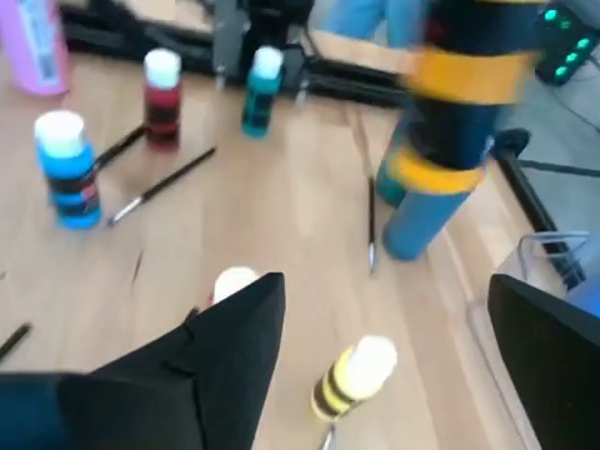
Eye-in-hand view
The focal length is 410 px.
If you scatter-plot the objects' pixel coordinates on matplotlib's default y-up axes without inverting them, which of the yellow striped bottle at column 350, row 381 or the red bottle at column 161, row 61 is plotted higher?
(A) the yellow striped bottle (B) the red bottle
(A) the yellow striped bottle
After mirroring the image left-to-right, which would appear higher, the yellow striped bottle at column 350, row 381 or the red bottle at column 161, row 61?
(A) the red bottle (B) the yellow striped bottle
(A) the red bottle
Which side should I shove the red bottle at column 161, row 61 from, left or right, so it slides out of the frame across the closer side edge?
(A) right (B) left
(A) right
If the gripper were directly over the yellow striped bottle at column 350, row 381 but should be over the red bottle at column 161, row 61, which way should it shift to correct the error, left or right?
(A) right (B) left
(B) left
